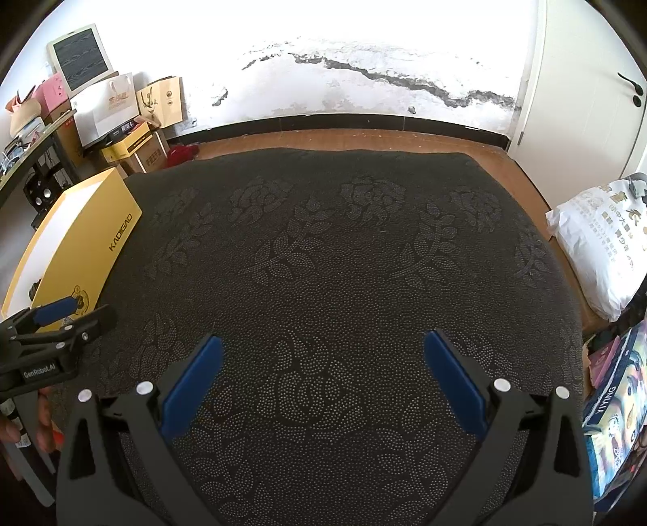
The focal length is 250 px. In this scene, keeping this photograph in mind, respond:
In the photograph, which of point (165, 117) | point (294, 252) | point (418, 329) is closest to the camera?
point (418, 329)

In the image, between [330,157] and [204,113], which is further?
[204,113]

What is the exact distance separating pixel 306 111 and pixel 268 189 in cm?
130.3

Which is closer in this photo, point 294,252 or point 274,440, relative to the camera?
point 274,440

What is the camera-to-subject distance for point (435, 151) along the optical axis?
123.8cm

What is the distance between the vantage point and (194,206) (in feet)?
1.140

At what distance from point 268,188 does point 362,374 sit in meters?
0.285

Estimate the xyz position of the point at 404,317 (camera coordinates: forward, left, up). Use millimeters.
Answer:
(228, -77, -50)

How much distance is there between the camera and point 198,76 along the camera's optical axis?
42.47 inches

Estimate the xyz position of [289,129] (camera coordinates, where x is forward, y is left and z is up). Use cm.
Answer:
(143.6, 23.1, 88.5)

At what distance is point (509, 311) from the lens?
0.712 ft

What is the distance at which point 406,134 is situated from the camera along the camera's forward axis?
1.360 meters

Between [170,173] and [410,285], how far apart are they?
1.647 ft

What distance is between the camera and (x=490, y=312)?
22.0cm

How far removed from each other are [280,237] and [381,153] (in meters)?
0.251

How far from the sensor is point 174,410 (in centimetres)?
6.1

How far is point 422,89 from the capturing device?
113.9 centimetres
